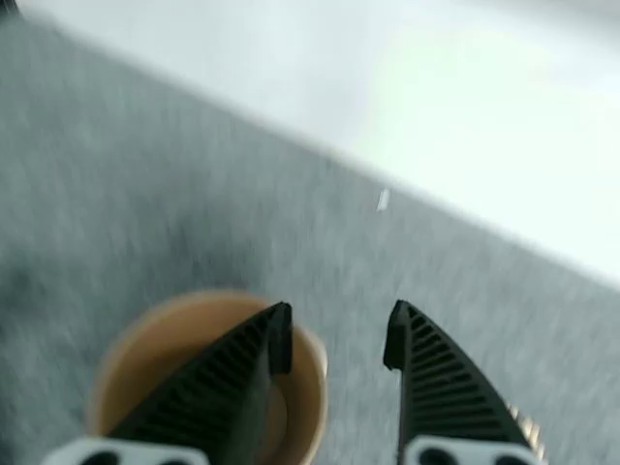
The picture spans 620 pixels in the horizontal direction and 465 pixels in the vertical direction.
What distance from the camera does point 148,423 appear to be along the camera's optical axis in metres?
0.081

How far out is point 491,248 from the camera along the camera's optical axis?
16.52 inches

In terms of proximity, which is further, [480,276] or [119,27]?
[119,27]

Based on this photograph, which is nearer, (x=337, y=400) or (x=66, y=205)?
(x=337, y=400)

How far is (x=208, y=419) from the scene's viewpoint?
83mm

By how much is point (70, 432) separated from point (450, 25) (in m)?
0.389

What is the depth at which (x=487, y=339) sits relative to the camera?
1.208ft

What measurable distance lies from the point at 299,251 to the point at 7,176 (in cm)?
28.8

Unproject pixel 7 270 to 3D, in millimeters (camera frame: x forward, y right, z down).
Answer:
(363, -262, 32)

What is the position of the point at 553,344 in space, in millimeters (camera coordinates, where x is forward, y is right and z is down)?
(372, 196, 95)

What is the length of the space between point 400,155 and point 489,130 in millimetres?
91

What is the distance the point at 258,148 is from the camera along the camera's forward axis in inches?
18.16

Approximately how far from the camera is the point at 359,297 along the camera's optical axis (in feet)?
1.242

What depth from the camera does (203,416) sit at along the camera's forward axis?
8.4cm

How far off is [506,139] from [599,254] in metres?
0.146

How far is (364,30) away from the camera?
0.351m

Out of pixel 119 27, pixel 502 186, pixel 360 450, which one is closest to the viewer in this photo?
pixel 360 450

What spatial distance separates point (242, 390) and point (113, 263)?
0.329 metres

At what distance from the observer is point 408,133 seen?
40.4 centimetres

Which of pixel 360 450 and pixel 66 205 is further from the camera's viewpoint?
pixel 66 205

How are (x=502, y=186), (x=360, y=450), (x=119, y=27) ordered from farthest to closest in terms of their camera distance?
(x=119, y=27) > (x=502, y=186) > (x=360, y=450)

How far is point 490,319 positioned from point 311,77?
0.894ft

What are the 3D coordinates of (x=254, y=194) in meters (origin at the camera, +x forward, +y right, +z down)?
(0.430, -0.067, -0.038)
